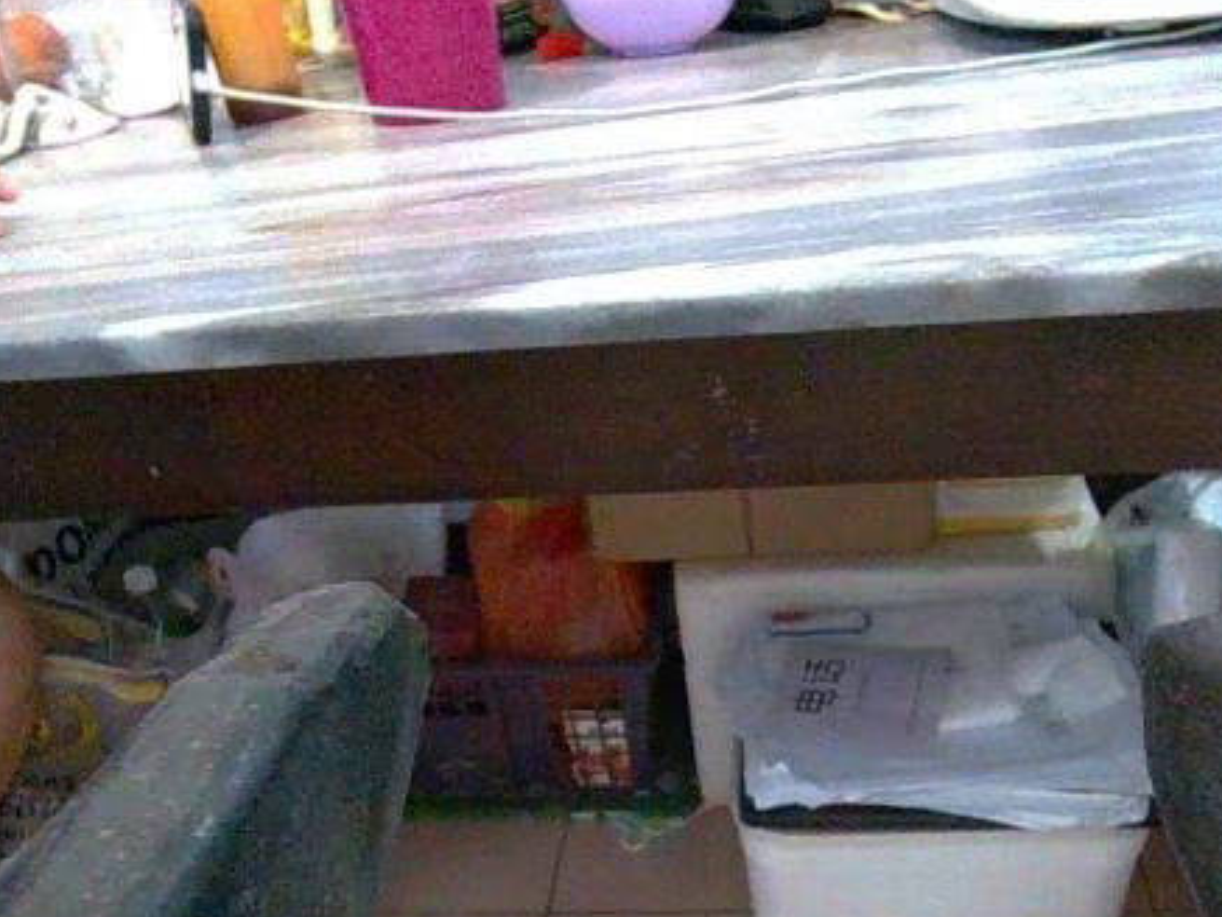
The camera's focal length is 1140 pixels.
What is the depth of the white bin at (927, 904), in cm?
88.4
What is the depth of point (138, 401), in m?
0.434
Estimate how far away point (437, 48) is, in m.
0.645
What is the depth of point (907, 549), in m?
0.990
